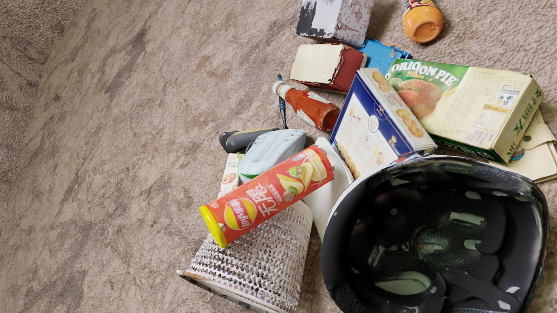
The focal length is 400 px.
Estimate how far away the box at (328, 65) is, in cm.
80.9
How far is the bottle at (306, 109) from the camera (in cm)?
86.1
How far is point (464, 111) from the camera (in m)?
0.589
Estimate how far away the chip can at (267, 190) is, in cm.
63.1
